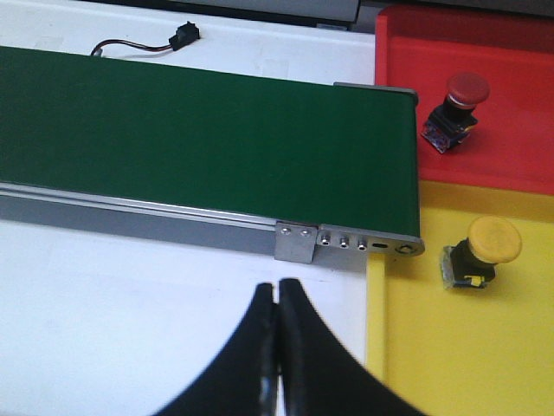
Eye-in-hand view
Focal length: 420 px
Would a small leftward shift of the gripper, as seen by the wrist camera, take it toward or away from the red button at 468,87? Away from
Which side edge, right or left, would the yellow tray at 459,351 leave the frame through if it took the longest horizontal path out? Left
